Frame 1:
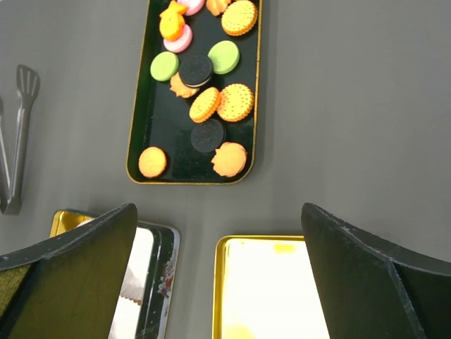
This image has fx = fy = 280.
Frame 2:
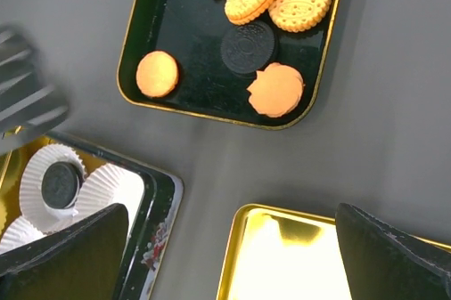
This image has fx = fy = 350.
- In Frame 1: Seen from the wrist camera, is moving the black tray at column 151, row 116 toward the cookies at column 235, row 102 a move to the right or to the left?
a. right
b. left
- a
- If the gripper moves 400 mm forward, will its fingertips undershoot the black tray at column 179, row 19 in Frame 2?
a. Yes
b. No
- b
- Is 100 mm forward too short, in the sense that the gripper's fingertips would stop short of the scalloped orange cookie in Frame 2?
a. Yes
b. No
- a
